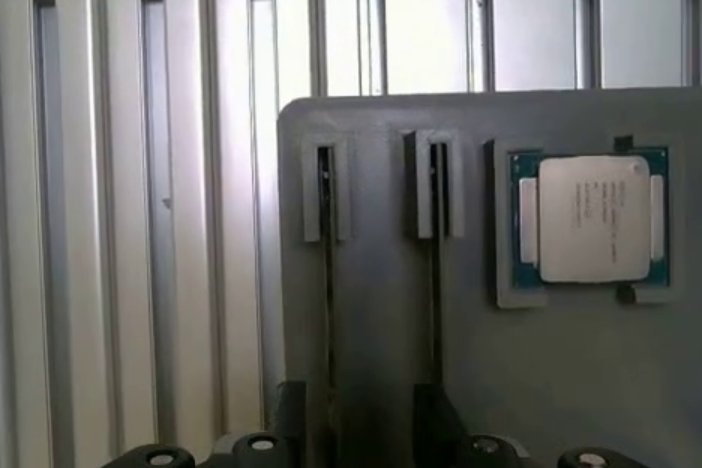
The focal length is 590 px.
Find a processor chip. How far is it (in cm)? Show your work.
Pixel: (593, 197)
Endpoints: (595, 156), (595, 282)
Span in pixels = 282 - 156 = 126 px
Actual span ≈ 4.2 cm
Depth = focal length × actual span / span in pixels = 590 × 4.2 / 126 = 19.7 cm
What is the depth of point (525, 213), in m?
0.197
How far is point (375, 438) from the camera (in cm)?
21.2
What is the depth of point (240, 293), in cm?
22.1
